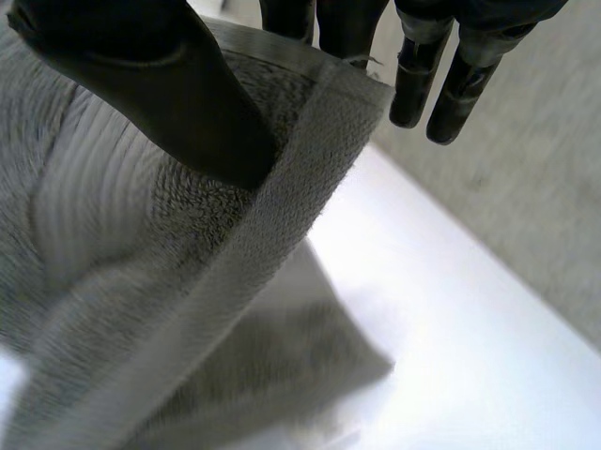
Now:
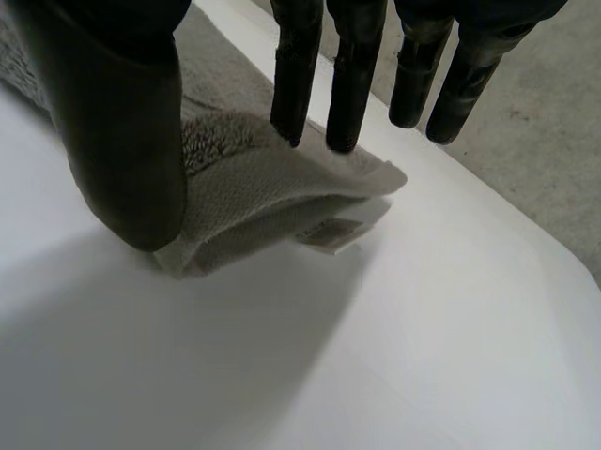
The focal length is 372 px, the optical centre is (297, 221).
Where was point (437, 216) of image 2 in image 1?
[483, 375]
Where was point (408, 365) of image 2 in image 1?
out of view
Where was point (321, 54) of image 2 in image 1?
[402, 170]
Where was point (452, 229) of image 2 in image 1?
[498, 394]
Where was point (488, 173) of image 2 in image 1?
[575, 316]
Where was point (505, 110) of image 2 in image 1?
[597, 251]
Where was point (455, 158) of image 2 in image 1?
[536, 293]
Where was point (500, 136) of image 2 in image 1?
[590, 278]
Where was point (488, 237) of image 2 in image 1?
[549, 408]
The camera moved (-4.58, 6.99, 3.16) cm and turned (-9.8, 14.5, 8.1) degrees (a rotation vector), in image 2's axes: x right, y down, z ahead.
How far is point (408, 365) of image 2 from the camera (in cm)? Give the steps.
In image 1: out of view, so can't triangulate
Depth ≈ 20.9 cm
